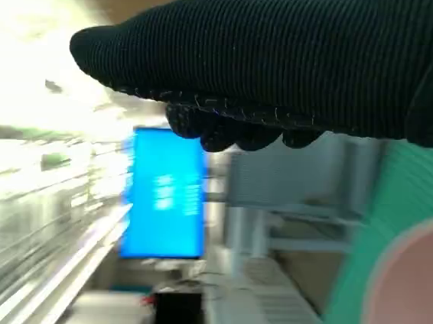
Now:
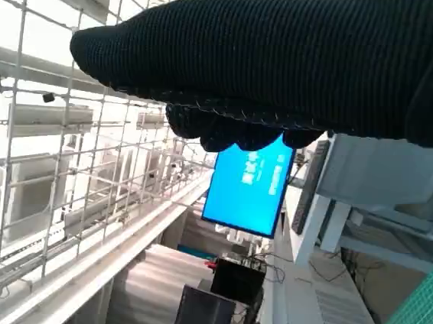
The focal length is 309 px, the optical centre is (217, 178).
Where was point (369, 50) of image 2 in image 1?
on the gripper
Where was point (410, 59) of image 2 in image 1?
on the gripper
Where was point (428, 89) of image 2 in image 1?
on the gripper
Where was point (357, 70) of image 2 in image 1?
on the gripper
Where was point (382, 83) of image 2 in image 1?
on the gripper
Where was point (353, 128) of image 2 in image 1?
on the gripper
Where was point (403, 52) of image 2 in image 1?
on the gripper
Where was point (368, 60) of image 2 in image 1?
on the gripper
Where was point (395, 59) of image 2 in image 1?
on the gripper
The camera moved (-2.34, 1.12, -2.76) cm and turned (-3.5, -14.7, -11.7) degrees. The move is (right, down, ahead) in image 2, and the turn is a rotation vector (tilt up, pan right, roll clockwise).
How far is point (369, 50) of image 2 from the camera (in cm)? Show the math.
In image 1: it moves with the camera, so can't triangulate
Depth by eye: about 5.3 cm
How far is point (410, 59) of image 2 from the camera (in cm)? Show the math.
In image 1: it moves with the camera, so can't triangulate
Depth by eye: about 5.0 cm
